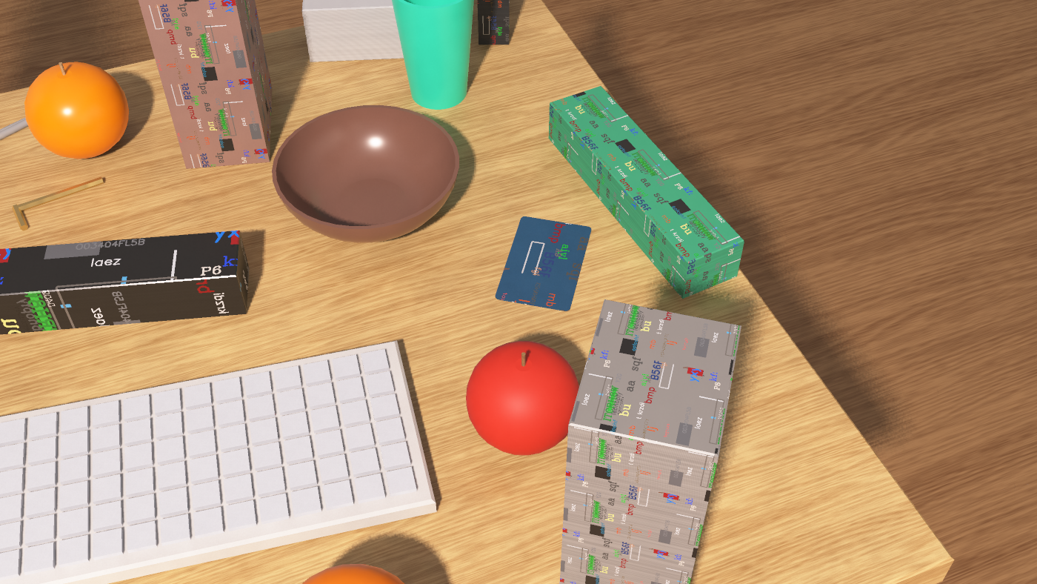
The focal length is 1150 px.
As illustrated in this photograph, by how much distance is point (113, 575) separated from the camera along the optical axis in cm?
65.3

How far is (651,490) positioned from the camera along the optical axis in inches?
20.46

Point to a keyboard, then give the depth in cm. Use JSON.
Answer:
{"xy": [209, 468], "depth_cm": 69.3}

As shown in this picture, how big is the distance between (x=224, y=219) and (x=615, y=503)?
0.45m

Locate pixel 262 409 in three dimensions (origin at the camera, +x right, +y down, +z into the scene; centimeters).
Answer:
(-16.1, 7.4, 72.3)

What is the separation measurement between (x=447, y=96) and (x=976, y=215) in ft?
3.89

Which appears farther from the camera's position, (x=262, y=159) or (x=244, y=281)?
(x=262, y=159)

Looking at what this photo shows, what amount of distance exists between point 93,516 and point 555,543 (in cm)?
27.1

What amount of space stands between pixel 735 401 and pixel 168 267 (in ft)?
1.27

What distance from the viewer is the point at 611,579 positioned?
0.59 m

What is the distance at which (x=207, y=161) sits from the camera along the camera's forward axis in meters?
0.90

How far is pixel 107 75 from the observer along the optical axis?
88.7 centimetres

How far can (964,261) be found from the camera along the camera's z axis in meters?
1.76

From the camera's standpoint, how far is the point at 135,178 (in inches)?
35.19

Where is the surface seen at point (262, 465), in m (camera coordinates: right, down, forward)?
(-0.155, 0.105, 0.694)

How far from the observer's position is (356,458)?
0.70 metres

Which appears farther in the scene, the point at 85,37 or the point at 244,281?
the point at 85,37

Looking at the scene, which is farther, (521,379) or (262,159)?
(262,159)
